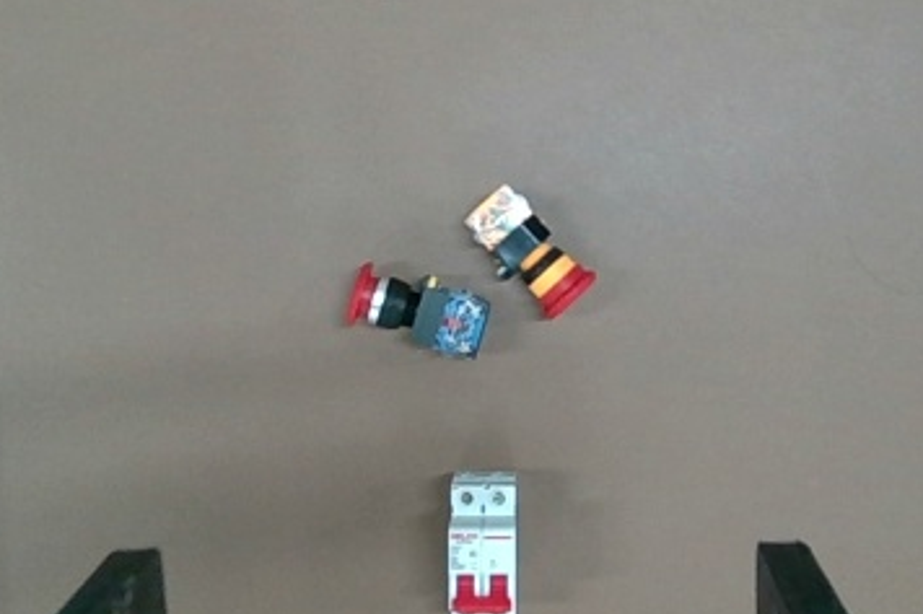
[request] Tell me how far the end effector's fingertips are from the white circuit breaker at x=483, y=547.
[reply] approx 15.1 in
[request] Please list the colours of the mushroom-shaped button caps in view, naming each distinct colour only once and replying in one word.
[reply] Red
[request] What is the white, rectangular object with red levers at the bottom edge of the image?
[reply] A circuit breaker
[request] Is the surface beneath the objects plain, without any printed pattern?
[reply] Yes, it is plain.
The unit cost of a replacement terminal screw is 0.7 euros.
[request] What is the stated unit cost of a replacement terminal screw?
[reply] The stated unit cost is 0.7 euros.
